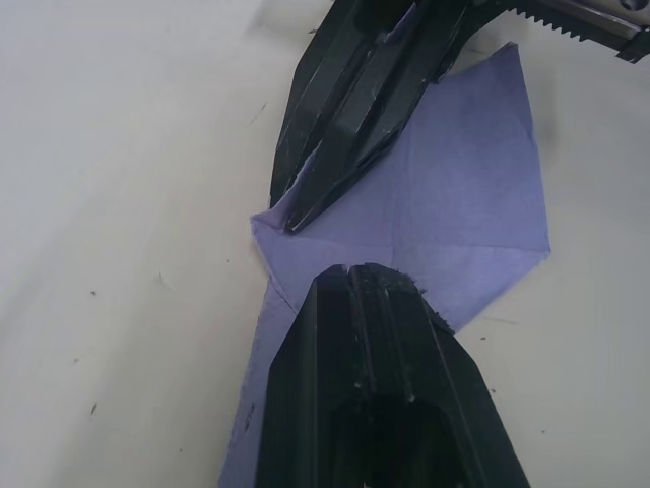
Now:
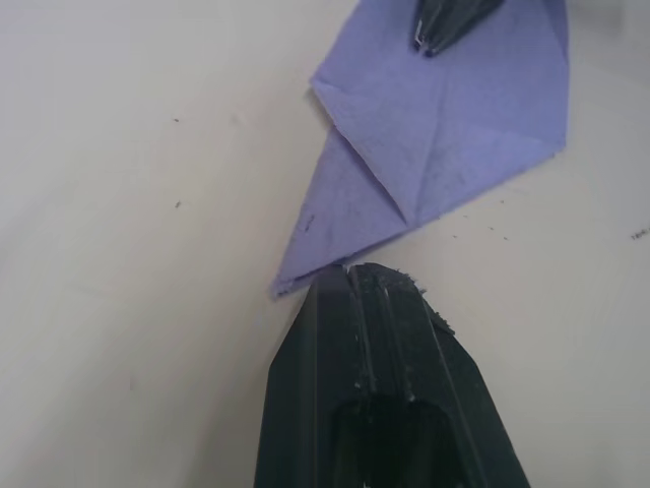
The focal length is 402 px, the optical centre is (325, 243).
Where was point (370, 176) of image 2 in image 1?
hidden
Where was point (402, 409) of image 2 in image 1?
on the gripper
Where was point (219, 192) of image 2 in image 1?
[162, 349]
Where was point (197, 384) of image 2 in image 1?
out of view
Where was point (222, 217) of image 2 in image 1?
[166, 382]
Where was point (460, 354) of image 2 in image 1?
on the gripper
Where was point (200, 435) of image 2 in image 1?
out of view
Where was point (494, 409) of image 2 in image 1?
on the gripper
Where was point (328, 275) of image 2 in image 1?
on the gripper
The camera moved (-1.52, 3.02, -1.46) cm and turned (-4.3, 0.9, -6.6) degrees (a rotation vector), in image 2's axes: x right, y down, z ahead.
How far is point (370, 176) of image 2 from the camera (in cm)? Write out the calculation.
In image 1: hidden, so can't triangulate
Estimated depth ≈ 11.2 cm
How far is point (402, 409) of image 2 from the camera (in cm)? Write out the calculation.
In image 1: it moves with the camera, so can't triangulate
Estimated depth ≈ 5.7 cm
